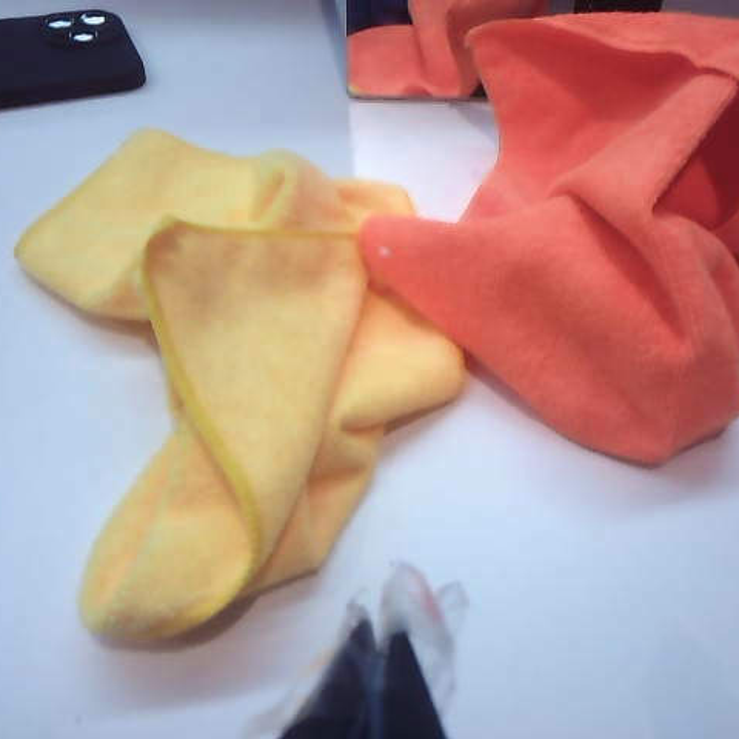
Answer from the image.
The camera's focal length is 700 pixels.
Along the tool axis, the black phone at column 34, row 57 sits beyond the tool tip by 36.7 cm.
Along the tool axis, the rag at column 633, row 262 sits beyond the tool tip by 18.3 cm.
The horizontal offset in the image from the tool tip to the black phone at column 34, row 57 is 22.8 cm left.
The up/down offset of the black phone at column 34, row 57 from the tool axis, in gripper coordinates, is 4.3 cm up.
